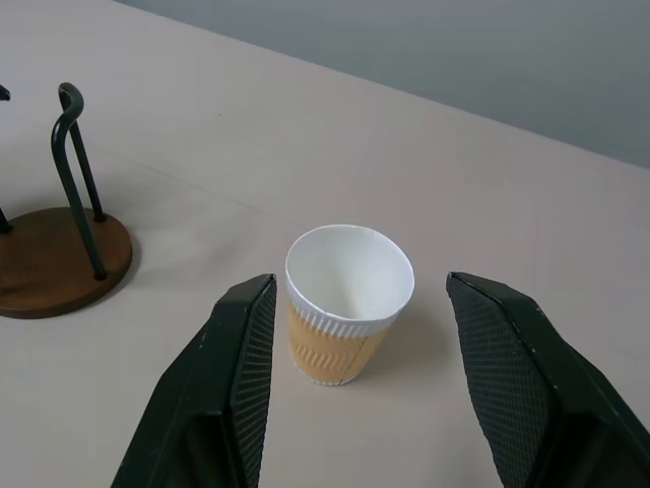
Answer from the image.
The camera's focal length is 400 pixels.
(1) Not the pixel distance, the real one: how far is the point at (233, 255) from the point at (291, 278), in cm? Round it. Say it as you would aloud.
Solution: Twelve centimetres
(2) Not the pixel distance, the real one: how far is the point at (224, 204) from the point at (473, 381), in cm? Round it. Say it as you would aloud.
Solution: Thirty-two centimetres
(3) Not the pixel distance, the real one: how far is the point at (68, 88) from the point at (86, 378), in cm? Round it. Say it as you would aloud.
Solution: Eighteen centimetres
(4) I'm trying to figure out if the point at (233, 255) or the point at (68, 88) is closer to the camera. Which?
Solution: The point at (68, 88)
